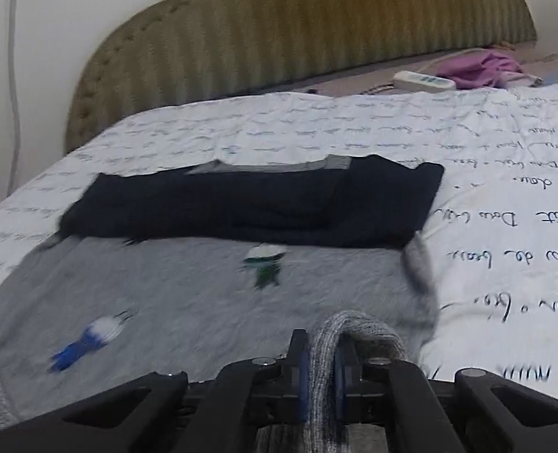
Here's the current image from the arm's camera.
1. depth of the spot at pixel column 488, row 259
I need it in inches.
roughly 11.9in
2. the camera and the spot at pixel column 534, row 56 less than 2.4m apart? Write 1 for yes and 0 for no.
1
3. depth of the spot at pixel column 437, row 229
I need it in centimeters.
roughly 35.3cm
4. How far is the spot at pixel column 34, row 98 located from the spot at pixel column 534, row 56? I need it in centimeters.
roughly 172.7cm
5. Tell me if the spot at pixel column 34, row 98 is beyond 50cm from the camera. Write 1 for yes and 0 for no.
1
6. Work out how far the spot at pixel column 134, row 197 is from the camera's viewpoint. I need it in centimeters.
roughly 51.2cm
